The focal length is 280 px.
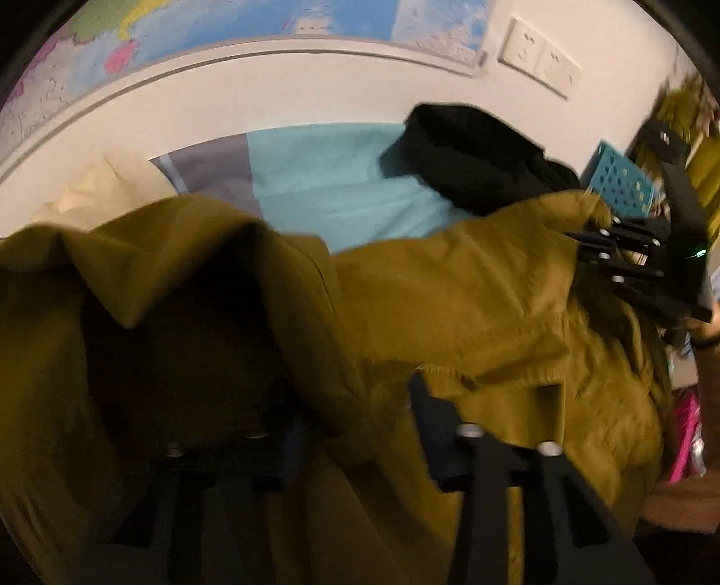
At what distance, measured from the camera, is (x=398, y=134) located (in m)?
0.303

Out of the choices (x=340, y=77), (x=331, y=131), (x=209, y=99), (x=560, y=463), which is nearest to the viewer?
(x=560, y=463)

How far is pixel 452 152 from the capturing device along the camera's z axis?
27.8cm

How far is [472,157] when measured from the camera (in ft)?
0.903

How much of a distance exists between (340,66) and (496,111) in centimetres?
27.0

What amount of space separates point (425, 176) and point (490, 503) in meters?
0.329

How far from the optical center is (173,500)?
0.135 ft

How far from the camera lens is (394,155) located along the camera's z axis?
31.0cm

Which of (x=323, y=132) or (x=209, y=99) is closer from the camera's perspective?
(x=209, y=99)

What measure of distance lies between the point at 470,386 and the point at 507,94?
1.488 ft

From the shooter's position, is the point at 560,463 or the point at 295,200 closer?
the point at 560,463

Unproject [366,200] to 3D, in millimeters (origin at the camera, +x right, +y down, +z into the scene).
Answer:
(5, -114, 289)

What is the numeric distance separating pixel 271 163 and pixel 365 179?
0.381 feet

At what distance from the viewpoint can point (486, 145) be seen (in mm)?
271

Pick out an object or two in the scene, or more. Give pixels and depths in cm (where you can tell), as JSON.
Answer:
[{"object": "mustard garment", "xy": [450, 306]}, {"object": "teal bedding", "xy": [323, 188], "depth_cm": 29.6}]

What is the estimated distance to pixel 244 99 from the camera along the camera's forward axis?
20.5 centimetres

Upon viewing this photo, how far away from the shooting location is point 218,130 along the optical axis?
0.219 metres

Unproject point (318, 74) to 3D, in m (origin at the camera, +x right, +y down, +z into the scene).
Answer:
(-0.045, -0.243, 0.214)
